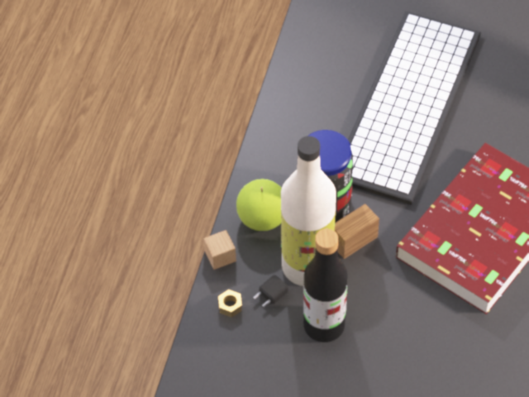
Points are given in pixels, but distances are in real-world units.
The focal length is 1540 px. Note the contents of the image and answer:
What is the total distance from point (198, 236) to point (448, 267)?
948 millimetres

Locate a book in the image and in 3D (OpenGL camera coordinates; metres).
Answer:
(474,230), at (0.311, -0.047, -2.279)

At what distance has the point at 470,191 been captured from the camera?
231.8 cm

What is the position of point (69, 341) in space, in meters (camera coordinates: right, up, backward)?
(-0.377, -0.277, -2.972)

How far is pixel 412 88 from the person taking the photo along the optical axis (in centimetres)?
245.1

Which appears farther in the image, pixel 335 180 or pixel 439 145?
pixel 439 145

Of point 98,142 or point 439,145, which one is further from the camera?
point 98,142

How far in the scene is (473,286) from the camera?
222.5cm

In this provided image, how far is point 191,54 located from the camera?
3369mm

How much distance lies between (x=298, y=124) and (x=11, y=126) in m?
1.019

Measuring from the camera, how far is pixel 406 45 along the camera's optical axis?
2.502 meters

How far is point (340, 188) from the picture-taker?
2.254m

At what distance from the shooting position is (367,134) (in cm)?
240.6

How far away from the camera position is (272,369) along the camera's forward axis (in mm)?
2193

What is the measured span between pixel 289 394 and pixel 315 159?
353 mm

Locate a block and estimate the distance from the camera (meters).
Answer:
(356, 230), 2.263 meters

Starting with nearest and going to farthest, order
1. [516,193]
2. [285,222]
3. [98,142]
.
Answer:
[285,222] < [516,193] < [98,142]

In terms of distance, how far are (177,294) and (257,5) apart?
0.763 m

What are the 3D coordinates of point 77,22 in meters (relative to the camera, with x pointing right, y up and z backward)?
(-0.416, 0.391, -3.425)
